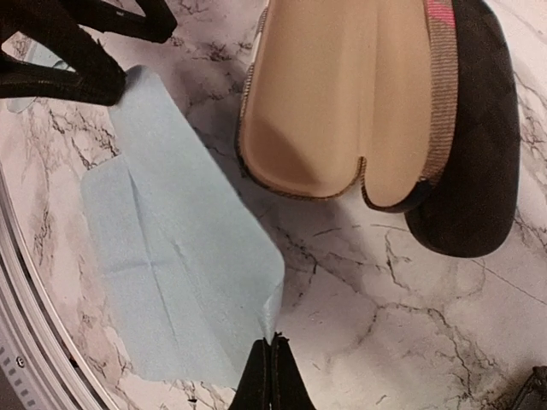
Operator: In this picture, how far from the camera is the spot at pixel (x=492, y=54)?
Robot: ~10.5 centimetres
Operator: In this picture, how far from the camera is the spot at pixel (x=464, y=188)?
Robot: ~10.5 centimetres
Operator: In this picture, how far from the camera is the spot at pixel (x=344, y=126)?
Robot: ~13.8 centimetres
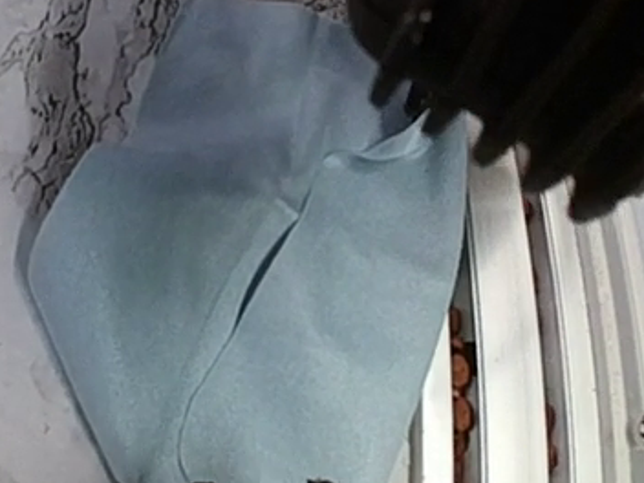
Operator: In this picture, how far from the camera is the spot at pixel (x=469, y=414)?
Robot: ~15.0 centimetres
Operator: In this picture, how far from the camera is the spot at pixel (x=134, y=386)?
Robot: ~11.7 centimetres
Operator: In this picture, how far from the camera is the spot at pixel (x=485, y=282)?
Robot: ~16.2 centimetres
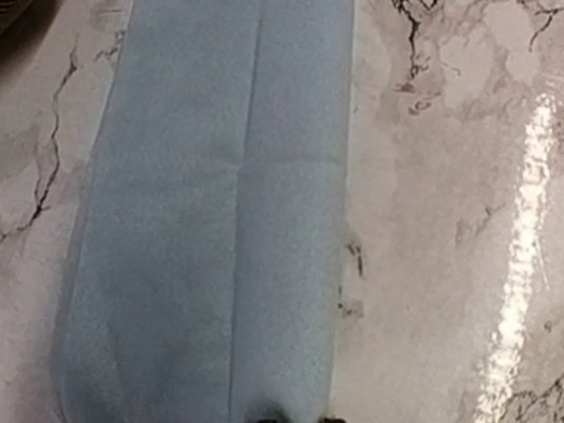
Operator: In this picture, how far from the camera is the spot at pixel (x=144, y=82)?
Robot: ~12.9 centimetres
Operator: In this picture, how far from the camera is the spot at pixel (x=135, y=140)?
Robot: ~12.5 centimetres
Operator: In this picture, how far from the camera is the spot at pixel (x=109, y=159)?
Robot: ~12.4 centimetres
